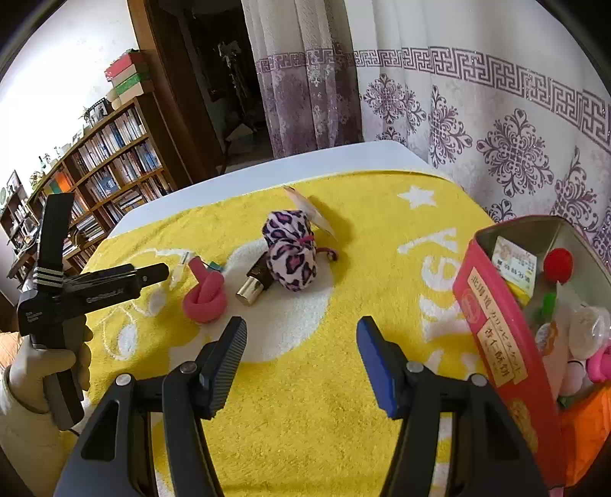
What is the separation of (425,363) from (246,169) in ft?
1.683

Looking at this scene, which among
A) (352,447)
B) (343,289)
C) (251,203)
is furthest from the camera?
(251,203)

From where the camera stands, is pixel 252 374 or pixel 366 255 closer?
pixel 252 374

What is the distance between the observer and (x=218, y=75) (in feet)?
8.288

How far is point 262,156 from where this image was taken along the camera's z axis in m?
2.365

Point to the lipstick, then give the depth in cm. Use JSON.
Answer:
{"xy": [254, 287], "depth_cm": 21.9}

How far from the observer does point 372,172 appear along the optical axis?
35.1 centimetres

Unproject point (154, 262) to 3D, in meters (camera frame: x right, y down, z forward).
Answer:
(-0.226, 0.003, 0.313)

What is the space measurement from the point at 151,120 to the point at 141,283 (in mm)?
1427

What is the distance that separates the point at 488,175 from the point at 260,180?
1.350ft

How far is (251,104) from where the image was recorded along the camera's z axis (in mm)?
3027

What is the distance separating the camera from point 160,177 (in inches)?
50.28

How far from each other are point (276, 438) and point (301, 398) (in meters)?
0.035

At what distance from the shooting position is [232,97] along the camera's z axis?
2.876 meters

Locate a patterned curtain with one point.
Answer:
(497,115)

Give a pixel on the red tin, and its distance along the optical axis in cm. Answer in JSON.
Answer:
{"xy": [493, 317], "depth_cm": 11.6}

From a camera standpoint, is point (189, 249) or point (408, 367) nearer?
point (408, 367)

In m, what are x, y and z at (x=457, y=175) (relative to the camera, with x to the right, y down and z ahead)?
(0.252, -0.138, 0.298)

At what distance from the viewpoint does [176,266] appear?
0.291 metres

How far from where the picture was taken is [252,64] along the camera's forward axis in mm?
2580
